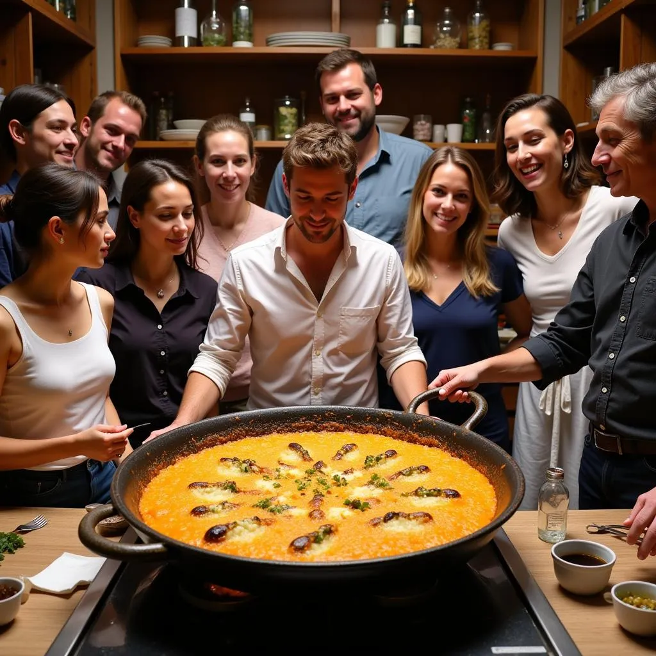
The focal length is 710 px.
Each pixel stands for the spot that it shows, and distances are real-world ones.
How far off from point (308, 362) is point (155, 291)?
66 centimetres

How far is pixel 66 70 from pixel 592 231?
3.16 metres

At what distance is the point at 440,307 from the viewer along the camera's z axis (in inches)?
106

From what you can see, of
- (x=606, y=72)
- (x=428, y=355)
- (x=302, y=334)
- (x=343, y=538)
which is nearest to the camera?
(x=343, y=538)

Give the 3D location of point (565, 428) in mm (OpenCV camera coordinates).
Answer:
(962, 406, 2883)

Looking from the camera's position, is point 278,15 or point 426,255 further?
point 278,15

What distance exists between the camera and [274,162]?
459 centimetres

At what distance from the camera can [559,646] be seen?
1.15m

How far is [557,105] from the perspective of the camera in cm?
279

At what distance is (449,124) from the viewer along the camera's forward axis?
4.46m

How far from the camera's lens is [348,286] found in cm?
231

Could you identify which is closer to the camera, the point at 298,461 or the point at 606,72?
the point at 298,461

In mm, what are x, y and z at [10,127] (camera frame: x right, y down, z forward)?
(-1197, -755, 2684)

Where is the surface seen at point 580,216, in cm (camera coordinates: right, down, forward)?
(100, -44, 282)

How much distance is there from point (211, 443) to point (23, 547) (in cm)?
51

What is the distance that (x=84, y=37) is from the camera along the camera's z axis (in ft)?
13.3

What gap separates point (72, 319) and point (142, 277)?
20.4 inches

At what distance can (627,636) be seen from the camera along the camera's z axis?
1226 mm

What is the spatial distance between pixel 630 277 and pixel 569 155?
1.16m

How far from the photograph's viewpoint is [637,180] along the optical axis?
180cm

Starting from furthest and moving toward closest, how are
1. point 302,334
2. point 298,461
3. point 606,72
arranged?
point 606,72, point 302,334, point 298,461

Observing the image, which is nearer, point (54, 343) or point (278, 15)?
point (54, 343)

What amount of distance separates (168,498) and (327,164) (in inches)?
41.9
